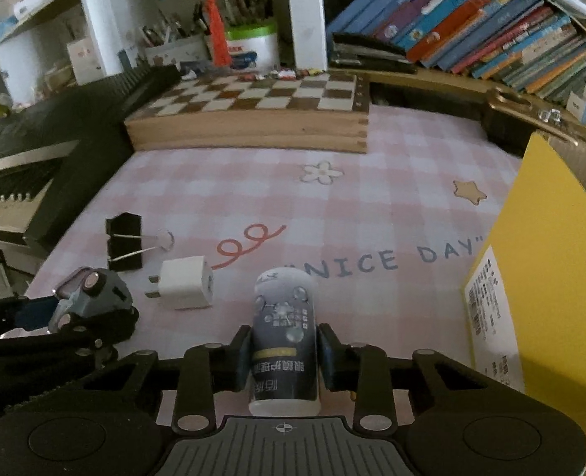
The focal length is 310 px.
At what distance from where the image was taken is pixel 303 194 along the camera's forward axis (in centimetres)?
26.2

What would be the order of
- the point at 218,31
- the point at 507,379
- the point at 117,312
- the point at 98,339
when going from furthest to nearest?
the point at 218,31 → the point at 117,312 → the point at 98,339 → the point at 507,379

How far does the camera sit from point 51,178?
1.042ft

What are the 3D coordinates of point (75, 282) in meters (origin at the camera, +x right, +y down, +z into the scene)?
(-0.132, 0.025, 0.155)

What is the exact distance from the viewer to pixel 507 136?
295 millimetres

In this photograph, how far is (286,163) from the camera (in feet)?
0.977

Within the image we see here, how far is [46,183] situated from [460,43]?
62.7 cm

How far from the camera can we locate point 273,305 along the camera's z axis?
0.427 ft

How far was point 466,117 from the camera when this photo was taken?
1.269 feet

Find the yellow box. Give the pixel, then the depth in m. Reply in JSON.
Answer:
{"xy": [547, 282], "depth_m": 0.091}

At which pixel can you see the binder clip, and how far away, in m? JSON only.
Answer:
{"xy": [126, 242], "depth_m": 0.201}

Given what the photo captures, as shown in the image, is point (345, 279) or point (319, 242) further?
point (319, 242)

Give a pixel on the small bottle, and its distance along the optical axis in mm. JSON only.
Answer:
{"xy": [284, 336], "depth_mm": 119}

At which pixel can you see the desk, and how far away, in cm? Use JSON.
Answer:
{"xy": [389, 218], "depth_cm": 23.6}

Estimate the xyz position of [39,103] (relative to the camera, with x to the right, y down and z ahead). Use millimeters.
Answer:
(-592, -332, 499)

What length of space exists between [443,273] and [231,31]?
0.463 meters

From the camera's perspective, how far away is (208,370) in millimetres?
75

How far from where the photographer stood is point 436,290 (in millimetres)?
187

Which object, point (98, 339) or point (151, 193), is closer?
point (98, 339)

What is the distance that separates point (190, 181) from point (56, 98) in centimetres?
52.4

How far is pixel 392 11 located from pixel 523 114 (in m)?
0.244

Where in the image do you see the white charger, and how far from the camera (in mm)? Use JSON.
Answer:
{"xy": [186, 283], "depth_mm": 176}
